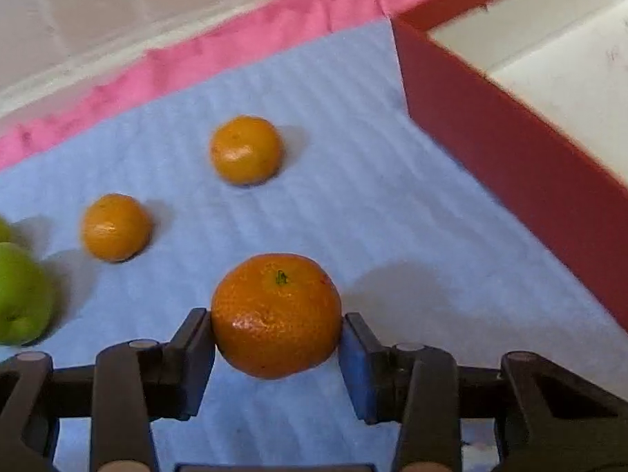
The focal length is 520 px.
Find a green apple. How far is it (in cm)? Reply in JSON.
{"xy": [5, 288], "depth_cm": 21.7}
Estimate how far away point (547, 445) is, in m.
0.058
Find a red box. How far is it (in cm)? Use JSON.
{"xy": [530, 135], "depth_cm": 18.1}
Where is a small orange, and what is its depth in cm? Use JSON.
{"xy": [277, 306], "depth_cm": 12.6}
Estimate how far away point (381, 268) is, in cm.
22.1
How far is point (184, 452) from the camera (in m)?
0.176
